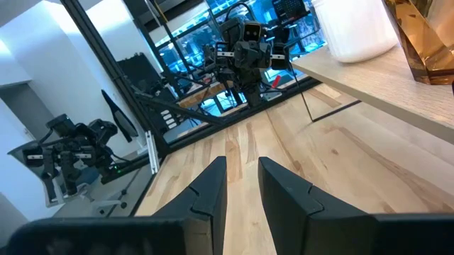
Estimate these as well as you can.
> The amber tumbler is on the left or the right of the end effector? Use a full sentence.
Horizontally, the amber tumbler is offset from the gripper to the right.
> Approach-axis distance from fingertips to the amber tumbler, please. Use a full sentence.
The fingertips would draw level with the amber tumbler after a forward move of 0.086 m.
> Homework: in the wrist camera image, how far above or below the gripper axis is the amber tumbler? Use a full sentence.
In the end effector frame, the vertical misalignment between the approach axis and the amber tumbler is 0.071 m up.
